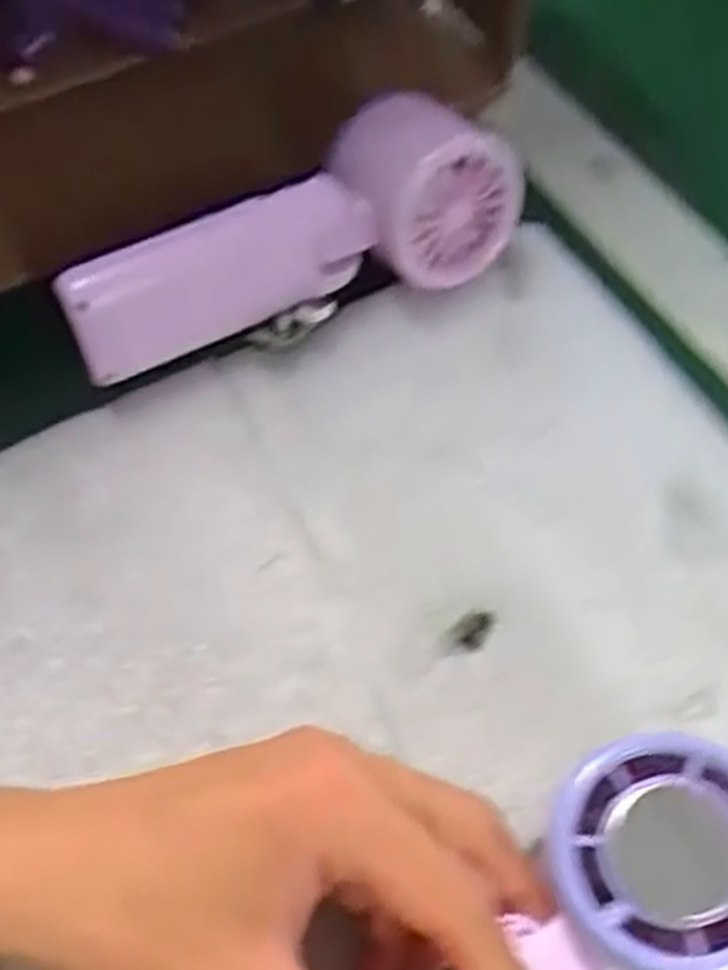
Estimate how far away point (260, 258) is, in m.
0.326
